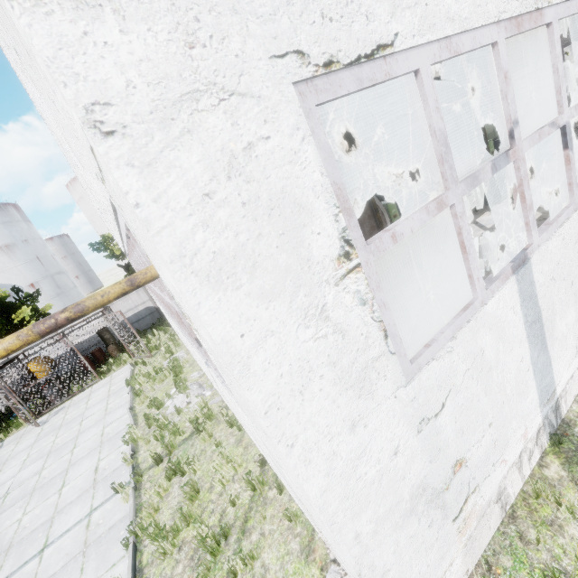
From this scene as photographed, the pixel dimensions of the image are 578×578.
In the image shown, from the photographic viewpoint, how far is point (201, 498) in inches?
229

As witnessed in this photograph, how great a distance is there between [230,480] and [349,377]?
5200 mm

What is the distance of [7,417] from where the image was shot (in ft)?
52.0

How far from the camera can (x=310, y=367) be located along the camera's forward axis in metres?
2.03

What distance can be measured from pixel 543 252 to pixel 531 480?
2998 millimetres

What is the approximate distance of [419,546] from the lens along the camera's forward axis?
9.18 ft

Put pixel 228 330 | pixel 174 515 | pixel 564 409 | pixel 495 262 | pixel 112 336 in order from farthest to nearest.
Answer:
pixel 112 336 → pixel 495 262 → pixel 174 515 → pixel 564 409 → pixel 228 330

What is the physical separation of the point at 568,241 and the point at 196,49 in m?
5.01

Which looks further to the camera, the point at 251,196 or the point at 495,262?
the point at 495,262

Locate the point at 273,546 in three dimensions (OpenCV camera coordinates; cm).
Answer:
(-24, 397, 445)

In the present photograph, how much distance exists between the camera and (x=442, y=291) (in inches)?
341

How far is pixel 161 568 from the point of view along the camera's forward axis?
16.1 feet

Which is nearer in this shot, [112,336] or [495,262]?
[495,262]

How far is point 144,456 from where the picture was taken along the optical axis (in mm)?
7863

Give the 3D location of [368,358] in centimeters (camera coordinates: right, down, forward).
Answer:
(63, 55, 229)

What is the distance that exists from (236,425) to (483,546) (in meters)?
5.11

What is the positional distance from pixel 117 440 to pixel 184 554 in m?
5.64

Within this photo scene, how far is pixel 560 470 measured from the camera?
378 centimetres

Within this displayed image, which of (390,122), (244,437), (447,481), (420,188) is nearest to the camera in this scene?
(447,481)

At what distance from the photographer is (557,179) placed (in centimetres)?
1271

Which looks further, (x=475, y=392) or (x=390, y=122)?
(x=390, y=122)

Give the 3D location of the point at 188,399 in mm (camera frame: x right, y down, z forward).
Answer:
(-3264, 3586, 9367)

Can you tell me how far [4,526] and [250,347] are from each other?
11267 mm
